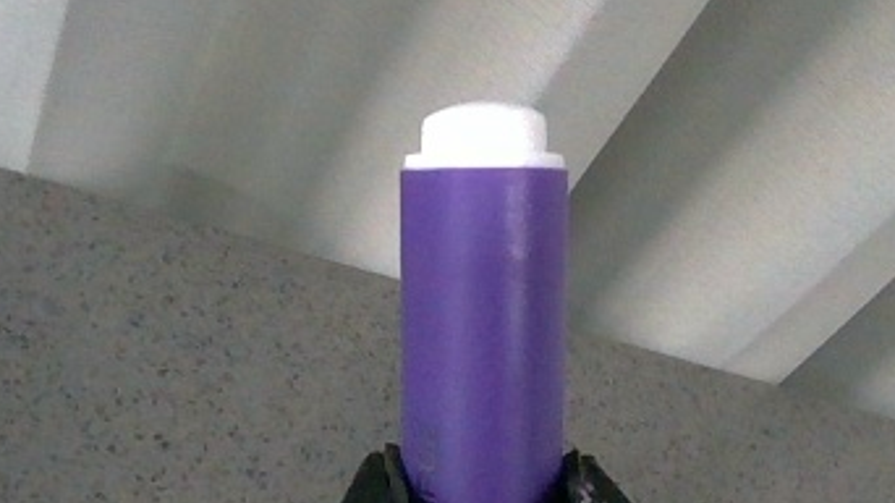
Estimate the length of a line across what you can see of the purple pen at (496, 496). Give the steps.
True size ~ 1.3 cm
Edge pixels: (414, 496), (556, 496)
Size in pixels = 556 - 414 = 142 px
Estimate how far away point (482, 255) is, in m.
0.087
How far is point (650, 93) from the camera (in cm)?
41.0
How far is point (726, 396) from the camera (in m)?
0.464
